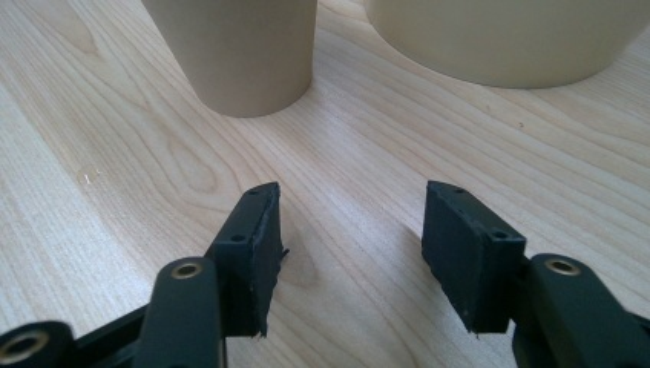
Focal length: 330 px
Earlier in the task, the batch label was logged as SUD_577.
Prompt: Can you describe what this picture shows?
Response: An open black two-fingered gripper is over a light wood-grain surface, with the lower parts of two plain tan, round-based containers at the top of the view.

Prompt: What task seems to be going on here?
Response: Possibly reaching for a container

Prompt: Compare pixel [474, 108] with the cup seen at [238, 52]: which one is closer to the camera?
Response: the cup seen at [238, 52]

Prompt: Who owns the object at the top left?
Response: I can't tell from the photo who owns it.

Prompt: what depth is pixel [63, 25] at
(in inches)
Response: about 6.8 inches

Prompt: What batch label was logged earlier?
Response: The batch label logged earlier was SUD_577.

Prompt: Give me the range from the camera to pixel [354, 336]. (in inches)
Response: about 3.7 inches

